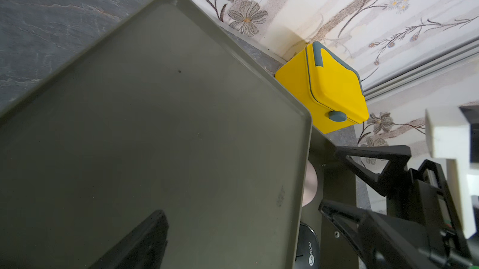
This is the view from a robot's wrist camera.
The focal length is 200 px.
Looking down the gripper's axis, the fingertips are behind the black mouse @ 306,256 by 6.3 cm.
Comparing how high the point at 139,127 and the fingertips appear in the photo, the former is higher.
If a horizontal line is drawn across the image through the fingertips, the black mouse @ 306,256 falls below it.
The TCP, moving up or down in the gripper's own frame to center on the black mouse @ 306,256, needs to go 14.5 cm down.
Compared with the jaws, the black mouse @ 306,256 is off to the right.
